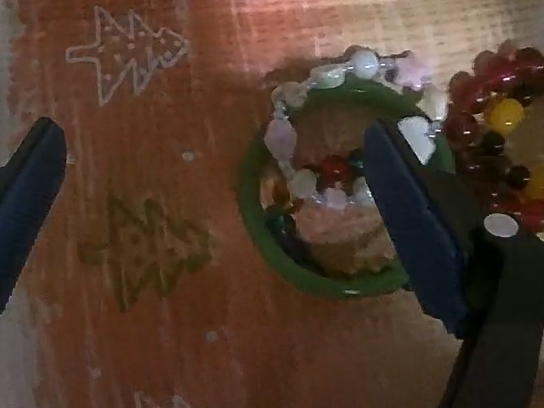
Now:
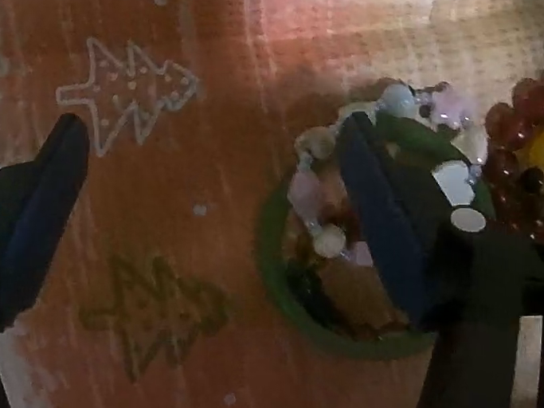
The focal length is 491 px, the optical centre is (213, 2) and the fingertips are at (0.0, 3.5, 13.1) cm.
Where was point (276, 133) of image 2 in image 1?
[256, 90]
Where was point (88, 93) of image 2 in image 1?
[93, 52]
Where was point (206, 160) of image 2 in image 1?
[194, 112]
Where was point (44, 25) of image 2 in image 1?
out of view
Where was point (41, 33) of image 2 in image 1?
[54, 1]
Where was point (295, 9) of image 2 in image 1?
out of view
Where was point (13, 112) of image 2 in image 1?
[27, 69]
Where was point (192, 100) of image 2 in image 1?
[183, 59]
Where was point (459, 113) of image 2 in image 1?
[421, 77]
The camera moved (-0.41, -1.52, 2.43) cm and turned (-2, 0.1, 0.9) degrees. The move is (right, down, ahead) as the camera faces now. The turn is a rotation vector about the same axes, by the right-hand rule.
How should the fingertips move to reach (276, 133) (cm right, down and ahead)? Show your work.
In image 1: (256, 90)
Lens distortion: small
Without the rotation = (256, 90) rotated by (2, -0.1, -0.9) degrees = (256, 72)
Disparity in y = 72 − 133 = -61 px
Pixels from centre = 72 − 2 = 70 px
Depth = (focal length × move down − pixels from centre × move ahead) ÷ disparity = (491 × (-1.52) − 70 × 2.43) ÷ (-61) = (-746.32 − 170.1) ÷ (-61) = -916.42 ÷ (-61) = 15.0 cm
Right of the camera = (x − centre x) × depth ÷ focal length = (276 − 213) × 15.0 ÷ 491 = 1.9 cm
Down from the camera = (y − centre y) × depth ÷ focal length = (133 − 2) × 15.0 ÷ 491 = 4.0 cm
Offset = (right, down, depth) − fingertips = (1.9, 4.0, 15.0) − (0.0, 3.5, 13.1) = (1.9, 0.5, 1.9) cm
If I closed now, would that point be between the fingertips? no
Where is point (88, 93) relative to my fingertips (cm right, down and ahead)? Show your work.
In image 1: (93, 52)
Lens distortion: small
Without the rotation = (93, 52) rotated by (2, -0.1, -0.9) degrees = (93, 37)
Disparity in y = 37 − 93 = -56 px
Pixels from centre = 37 − 2 = 35 px
Depth = (focal length × move down − pixels from centre × move ahead) ÷ disparity = (491 × (-1.52) − 35 × 2.43) ÷ (-56) = (-746.32 − 85.05) ÷ (-56) = -831.37 ÷ (-56) = 14.8 cm
Right of the camera = (x − centre x) × depth ÷ focal length = (88 − 213) × 14.8 ÷ 491 = -3.8 cm
Down from the camera = (y − centre y) × depth ÷ focal length = (93 − 2) × 14.8 ÷ 491 = 2.7 cm
Offset = (right, down, depth) − fingertips = (-3.8, 2.7, 14.8) − (0.0, 3.5, 13.1) = (-3.8, -0.8, 1.7) cm
If I closed now, would that point be between the fingertips? no
